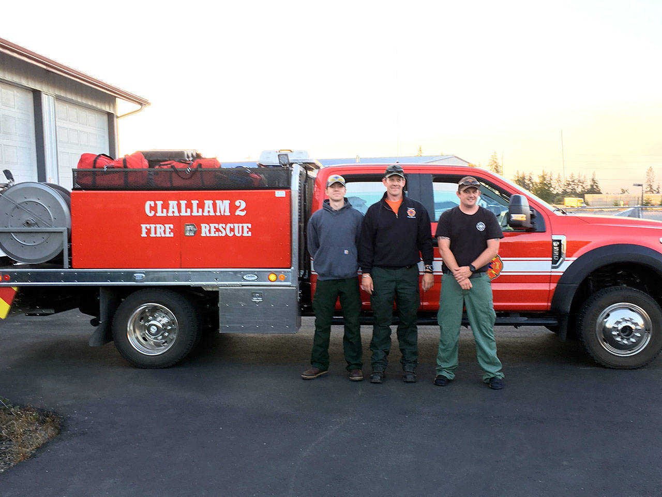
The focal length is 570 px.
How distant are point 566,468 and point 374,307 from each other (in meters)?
2.20

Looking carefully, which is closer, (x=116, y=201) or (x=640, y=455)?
(x=640, y=455)

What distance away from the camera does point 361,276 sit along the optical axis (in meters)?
5.56

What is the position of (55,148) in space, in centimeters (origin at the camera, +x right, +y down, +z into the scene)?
(-645, -234, 1345)

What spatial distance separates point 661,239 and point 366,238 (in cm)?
287

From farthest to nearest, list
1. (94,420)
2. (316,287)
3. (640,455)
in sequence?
(316,287), (94,420), (640,455)

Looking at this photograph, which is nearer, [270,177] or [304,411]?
[304,411]

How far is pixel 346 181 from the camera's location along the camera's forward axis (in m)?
5.78

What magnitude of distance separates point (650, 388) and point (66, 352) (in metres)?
6.02

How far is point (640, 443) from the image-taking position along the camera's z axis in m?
3.93

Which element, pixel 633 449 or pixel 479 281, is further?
pixel 479 281

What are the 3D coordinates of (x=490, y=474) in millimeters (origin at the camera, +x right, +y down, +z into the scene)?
(970, 1372, 3488)

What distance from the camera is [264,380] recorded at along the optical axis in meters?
5.46

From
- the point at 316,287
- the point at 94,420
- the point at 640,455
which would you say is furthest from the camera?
the point at 316,287

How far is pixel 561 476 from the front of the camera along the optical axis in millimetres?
3461

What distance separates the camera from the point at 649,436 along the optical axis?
406 centimetres

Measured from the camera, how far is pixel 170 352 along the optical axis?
5.73m

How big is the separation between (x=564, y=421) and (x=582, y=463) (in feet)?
2.40

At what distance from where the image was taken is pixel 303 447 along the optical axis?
3902mm

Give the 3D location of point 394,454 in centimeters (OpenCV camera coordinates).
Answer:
(42, 135, 376)

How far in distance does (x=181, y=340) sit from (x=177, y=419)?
52.7 inches

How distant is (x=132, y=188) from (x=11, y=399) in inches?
84.5

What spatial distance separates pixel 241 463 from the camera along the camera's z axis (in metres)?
3.65
